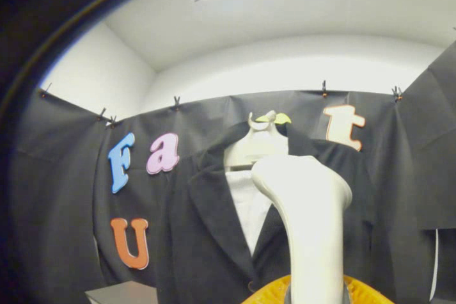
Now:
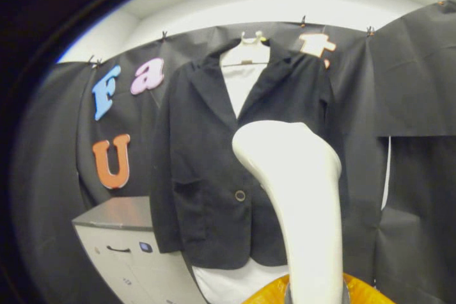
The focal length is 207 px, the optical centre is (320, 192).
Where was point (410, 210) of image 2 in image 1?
out of view
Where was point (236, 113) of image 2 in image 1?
[252, 248]
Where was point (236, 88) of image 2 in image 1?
[247, 208]
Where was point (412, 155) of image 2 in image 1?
out of view
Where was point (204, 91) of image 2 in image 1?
[204, 212]
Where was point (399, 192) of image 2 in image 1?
[448, 282]
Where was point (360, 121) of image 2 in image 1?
[402, 209]
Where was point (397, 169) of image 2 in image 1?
[448, 260]
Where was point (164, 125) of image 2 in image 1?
[162, 246]
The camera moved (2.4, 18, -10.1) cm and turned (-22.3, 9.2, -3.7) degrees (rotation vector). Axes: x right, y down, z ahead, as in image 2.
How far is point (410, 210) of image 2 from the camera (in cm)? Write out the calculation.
In image 1: out of view, so can't triangulate
Depth ~ 87.3 cm
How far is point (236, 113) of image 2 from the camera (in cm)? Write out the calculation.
In image 1: (252, 248)
Lens distortion: too large to triangulate
Depth ~ 41.4 cm
